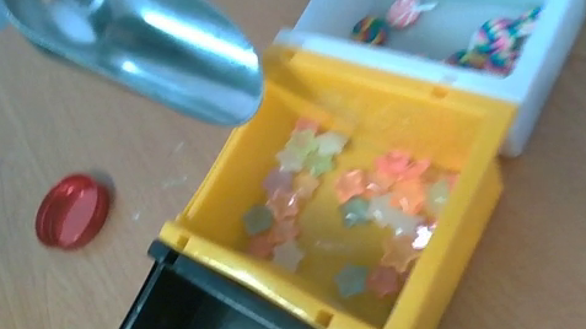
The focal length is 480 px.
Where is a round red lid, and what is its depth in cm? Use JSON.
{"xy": [74, 210], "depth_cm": 39.5}
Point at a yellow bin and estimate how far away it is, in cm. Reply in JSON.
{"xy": [385, 112], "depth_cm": 25.2}
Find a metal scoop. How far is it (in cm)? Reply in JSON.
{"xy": [101, 10], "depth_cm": 21.8}
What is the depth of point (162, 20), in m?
0.228
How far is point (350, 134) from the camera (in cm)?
30.9
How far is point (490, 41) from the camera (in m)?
0.299
